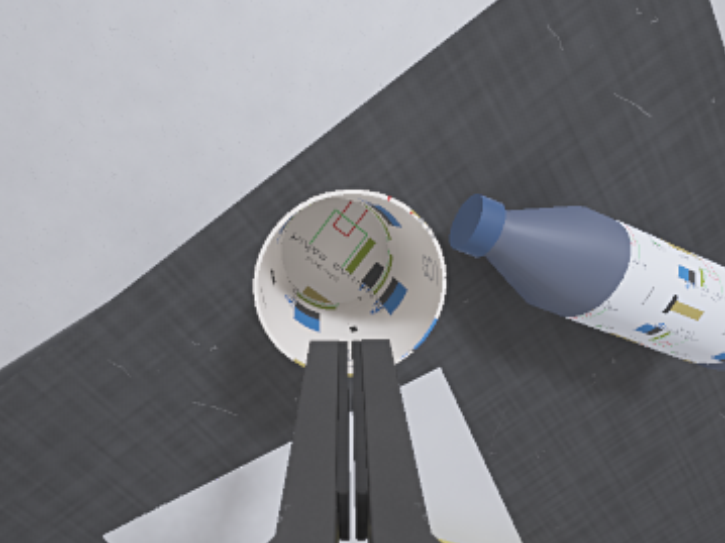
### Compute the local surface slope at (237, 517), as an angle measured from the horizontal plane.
0°

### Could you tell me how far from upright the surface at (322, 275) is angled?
90°

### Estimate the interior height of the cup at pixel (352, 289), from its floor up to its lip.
3.1 inches

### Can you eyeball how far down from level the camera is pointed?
74°

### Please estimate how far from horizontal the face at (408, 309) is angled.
87°

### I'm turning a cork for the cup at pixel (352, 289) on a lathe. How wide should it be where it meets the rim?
2.8 inches

